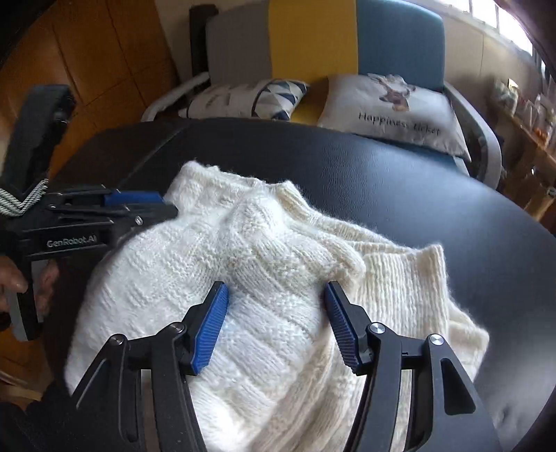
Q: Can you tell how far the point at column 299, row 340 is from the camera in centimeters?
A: 9.9 cm or so.
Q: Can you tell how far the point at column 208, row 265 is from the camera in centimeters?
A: 13.1 cm or so.
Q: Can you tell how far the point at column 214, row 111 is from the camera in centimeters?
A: 69.5 cm or so.
